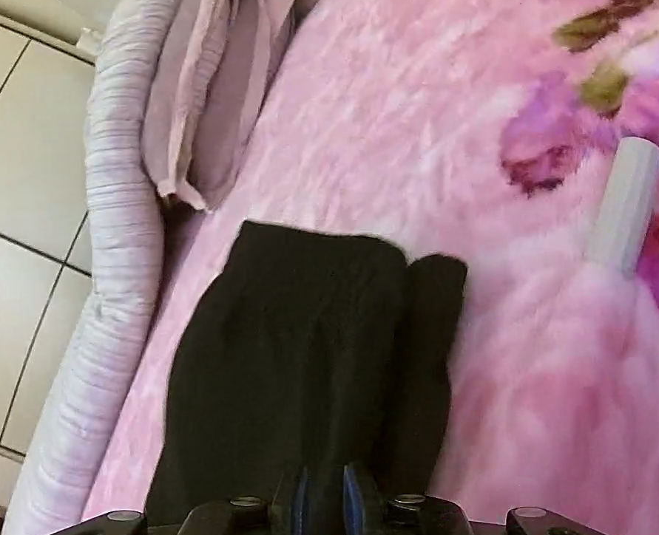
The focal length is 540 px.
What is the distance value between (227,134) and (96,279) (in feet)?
1.07

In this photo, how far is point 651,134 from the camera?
0.17m

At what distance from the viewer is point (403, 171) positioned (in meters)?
0.31

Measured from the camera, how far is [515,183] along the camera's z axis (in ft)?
0.71

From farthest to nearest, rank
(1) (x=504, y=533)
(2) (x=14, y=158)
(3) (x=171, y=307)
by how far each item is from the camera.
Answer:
(2) (x=14, y=158), (3) (x=171, y=307), (1) (x=504, y=533)

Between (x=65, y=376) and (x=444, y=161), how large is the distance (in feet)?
2.69

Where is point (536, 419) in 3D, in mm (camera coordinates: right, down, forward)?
(66, 47, 163)

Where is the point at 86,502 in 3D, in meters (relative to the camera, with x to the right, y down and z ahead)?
(-0.418, 0.391, 0.817)

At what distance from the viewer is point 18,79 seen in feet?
6.46

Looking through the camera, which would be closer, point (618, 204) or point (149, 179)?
point (618, 204)

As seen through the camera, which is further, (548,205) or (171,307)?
(171,307)

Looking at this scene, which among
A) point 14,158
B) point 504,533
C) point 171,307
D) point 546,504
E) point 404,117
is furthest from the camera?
point 14,158

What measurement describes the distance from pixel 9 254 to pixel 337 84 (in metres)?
2.00

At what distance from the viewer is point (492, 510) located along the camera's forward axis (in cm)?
15.8

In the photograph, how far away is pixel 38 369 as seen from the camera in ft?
6.90

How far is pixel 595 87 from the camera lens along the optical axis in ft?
0.63

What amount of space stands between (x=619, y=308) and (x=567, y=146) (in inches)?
2.68

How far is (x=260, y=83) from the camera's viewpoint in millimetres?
836

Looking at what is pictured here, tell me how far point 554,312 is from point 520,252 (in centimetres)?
3.2

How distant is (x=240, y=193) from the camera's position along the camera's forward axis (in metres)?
0.70

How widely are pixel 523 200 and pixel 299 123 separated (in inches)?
16.41

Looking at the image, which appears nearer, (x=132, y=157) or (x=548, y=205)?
(x=548, y=205)

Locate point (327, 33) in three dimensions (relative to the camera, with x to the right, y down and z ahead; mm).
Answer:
(-1, -298, 657)
